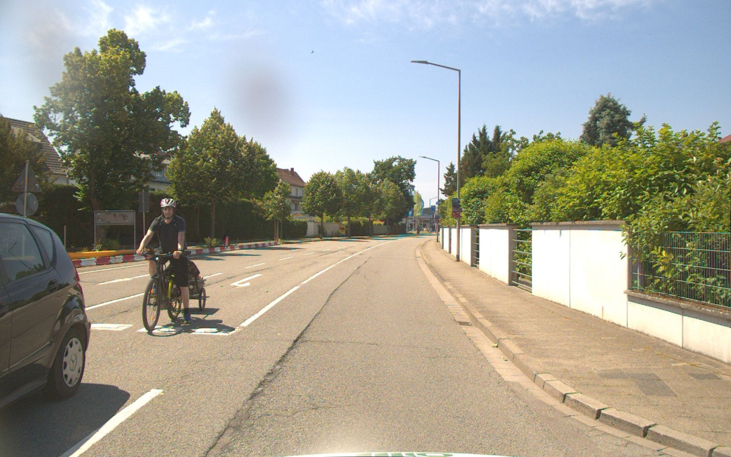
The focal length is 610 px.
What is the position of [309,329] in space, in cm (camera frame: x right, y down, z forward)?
(-94, 151, 928)

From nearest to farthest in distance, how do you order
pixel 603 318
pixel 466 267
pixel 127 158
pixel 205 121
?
pixel 603 318 < pixel 466 267 < pixel 127 158 < pixel 205 121

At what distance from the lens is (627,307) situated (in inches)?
369

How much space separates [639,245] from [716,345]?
7.37 ft

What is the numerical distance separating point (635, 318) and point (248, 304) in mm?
6946

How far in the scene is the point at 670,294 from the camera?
27.5 feet

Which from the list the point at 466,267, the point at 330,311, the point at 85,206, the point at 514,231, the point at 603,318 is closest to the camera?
the point at 603,318

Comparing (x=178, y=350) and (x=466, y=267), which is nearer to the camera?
(x=178, y=350)

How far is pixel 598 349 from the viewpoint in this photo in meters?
7.85

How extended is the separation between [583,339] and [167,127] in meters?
28.9

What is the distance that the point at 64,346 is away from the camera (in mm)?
5178

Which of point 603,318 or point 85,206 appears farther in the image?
point 85,206

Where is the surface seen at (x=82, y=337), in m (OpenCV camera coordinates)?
(-2.63, 0.98, 5.59)

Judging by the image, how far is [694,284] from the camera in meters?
8.07

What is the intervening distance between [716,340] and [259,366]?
525 cm

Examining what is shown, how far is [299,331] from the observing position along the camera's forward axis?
9.18m

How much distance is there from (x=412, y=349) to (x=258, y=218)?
54.2 m

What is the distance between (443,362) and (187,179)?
124 ft

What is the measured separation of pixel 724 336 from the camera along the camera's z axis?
6988mm

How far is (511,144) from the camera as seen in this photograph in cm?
7324

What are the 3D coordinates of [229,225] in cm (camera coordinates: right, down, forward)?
(-1253, 5, 5420)

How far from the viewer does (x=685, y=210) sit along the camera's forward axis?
836 cm

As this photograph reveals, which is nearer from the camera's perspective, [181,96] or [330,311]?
[330,311]
